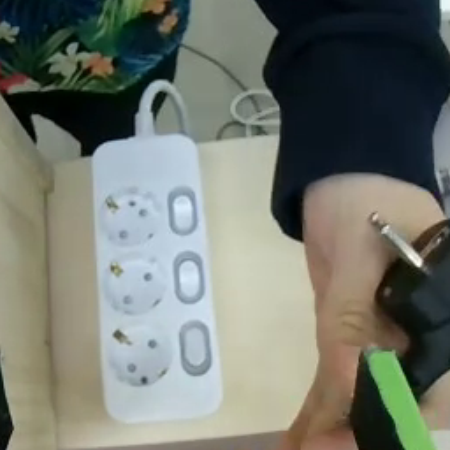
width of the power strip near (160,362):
6.6 centimeters
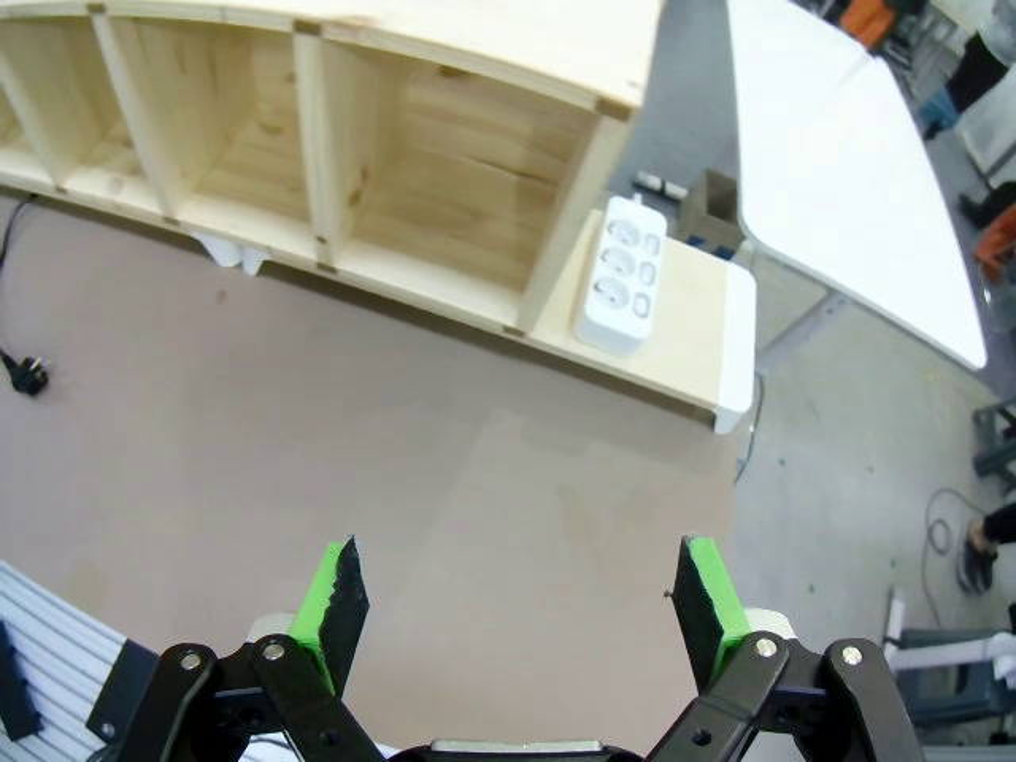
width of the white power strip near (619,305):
7.2 centimeters
